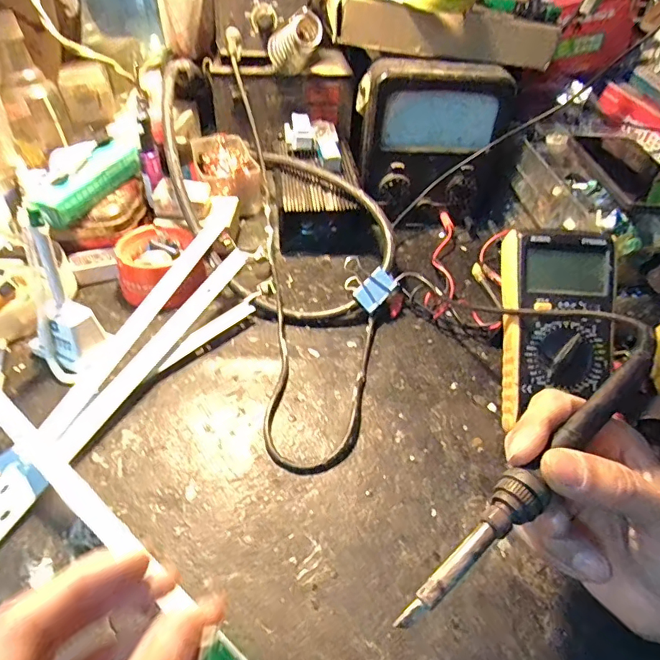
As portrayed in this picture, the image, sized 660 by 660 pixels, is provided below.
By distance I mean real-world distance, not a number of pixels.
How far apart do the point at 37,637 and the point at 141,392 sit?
0.236m

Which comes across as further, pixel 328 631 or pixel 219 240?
pixel 219 240

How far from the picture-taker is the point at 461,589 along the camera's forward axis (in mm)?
296

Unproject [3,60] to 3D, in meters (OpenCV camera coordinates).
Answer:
(-0.351, -0.289, 0.503)

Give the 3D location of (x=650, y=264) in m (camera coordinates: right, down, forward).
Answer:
(0.288, -0.058, 0.421)

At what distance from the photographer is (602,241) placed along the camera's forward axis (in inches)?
14.63

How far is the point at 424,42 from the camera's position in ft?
1.708

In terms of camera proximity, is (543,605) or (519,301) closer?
(543,605)

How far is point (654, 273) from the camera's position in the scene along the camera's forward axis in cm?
41.9

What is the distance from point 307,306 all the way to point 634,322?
29.4cm

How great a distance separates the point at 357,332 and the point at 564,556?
0.277m

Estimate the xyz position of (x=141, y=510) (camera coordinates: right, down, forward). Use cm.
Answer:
(-12.8, 12.2, 31.7)

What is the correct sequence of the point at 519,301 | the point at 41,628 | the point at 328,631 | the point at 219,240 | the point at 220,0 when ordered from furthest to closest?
the point at 220,0, the point at 219,240, the point at 519,301, the point at 328,631, the point at 41,628

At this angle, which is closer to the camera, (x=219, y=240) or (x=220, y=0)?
(x=219, y=240)

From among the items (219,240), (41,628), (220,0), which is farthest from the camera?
(220,0)

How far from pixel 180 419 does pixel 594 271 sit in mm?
352

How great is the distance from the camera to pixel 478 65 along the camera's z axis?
0.525 meters

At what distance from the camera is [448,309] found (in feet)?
1.607

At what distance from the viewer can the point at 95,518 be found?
0.294m

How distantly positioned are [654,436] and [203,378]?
1.234ft

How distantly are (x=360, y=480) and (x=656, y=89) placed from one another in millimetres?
648

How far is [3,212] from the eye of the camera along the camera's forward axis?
19.33 inches

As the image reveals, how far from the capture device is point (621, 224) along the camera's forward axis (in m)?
0.442
